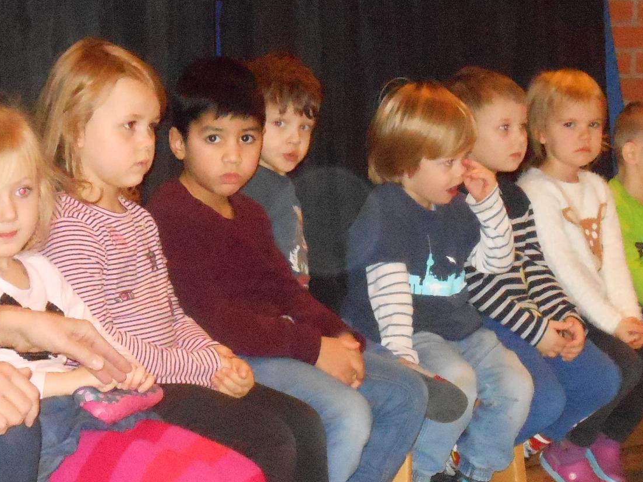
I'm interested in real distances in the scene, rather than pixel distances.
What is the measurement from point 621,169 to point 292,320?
4.57ft

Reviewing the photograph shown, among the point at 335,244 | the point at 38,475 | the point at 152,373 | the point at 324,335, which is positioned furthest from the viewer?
the point at 335,244

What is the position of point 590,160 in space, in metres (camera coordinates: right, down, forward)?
(0.71, -0.21, 3.79)

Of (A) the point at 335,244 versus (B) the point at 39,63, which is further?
(A) the point at 335,244

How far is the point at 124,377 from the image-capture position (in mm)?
2252

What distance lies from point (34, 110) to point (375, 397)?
35.8 inches

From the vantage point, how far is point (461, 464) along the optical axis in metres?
3.41

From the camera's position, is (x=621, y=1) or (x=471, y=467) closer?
(x=471, y=467)

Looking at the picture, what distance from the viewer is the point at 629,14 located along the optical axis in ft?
18.3

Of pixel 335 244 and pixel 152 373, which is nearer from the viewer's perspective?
pixel 152 373

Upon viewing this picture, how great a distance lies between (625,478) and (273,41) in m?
1.54

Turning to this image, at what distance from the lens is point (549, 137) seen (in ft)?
12.5

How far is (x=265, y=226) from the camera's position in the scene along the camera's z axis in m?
3.03

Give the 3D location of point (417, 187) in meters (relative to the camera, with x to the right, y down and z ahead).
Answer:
(0.23, -0.13, 3.41)

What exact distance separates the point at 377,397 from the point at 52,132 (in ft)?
2.85

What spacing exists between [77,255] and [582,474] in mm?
1687

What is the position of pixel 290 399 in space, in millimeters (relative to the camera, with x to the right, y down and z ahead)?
(-58, 294, 2680)

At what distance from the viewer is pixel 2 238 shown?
2.31m

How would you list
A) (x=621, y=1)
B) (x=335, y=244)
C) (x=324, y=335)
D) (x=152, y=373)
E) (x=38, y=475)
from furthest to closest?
(x=621, y=1) > (x=335, y=244) > (x=324, y=335) > (x=152, y=373) > (x=38, y=475)

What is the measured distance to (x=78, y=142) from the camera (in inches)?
105

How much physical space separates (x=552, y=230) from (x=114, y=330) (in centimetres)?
150

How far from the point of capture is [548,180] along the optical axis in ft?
12.3

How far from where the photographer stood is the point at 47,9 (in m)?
2.78
